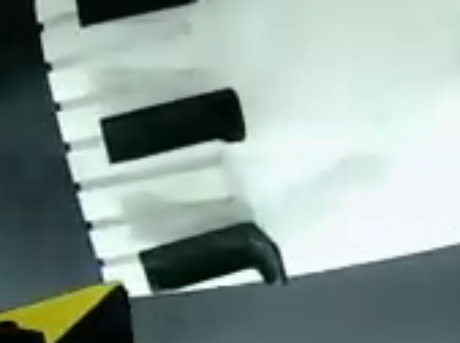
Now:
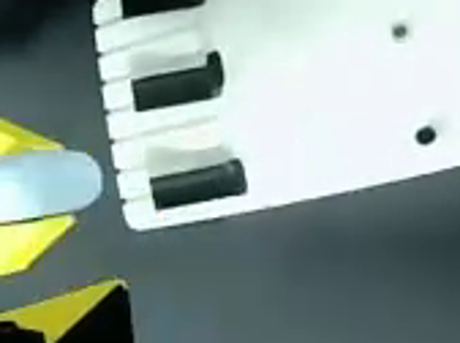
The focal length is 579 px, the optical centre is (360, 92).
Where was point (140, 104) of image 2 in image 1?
[114, 150]
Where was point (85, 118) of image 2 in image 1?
[36, 150]
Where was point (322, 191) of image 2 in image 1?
[376, 261]
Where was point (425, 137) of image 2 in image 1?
out of view
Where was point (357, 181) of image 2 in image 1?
[423, 247]
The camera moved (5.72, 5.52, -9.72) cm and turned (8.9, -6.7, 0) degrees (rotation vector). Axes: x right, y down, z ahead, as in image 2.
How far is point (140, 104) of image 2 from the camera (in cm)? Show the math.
In image 1: (114, 150)
Lens distortion: too large to triangulate
Depth by eye ≈ 32.8 cm
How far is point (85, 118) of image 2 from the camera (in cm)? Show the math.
In image 1: (36, 150)
Lens distortion: too large to triangulate
Depth by eye ≈ 36.8 cm
